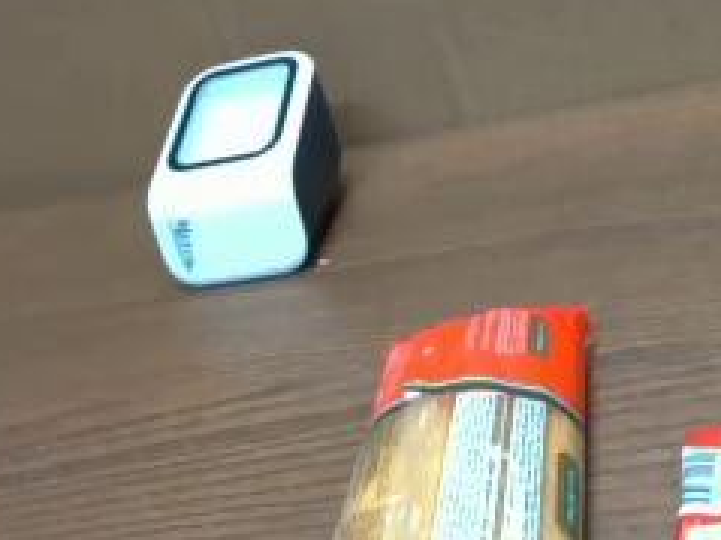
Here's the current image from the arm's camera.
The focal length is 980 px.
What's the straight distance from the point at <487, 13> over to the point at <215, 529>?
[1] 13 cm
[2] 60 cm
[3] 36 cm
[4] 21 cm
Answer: [3] 36 cm
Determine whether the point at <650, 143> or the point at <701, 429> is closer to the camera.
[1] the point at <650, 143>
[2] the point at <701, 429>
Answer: [2] the point at <701, 429>
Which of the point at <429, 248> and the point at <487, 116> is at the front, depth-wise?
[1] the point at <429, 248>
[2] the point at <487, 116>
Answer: [1] the point at <429, 248>
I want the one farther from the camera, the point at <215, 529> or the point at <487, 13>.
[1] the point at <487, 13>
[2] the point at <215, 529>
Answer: [1] the point at <487, 13>
